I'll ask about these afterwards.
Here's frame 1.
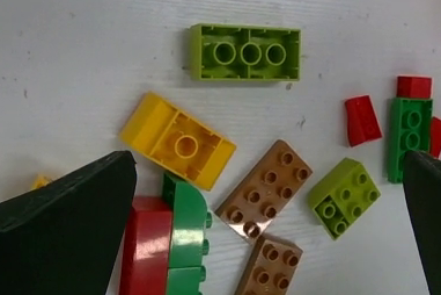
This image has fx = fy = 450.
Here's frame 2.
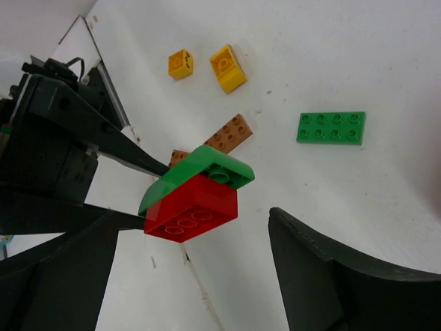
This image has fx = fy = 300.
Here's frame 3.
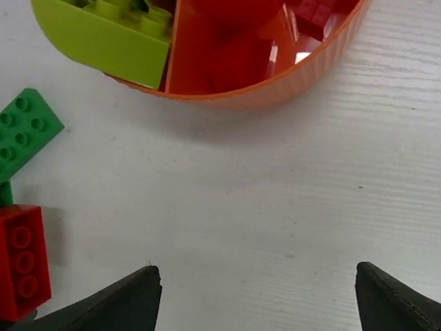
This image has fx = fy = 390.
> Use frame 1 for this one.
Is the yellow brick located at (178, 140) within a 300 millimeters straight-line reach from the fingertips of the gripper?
yes
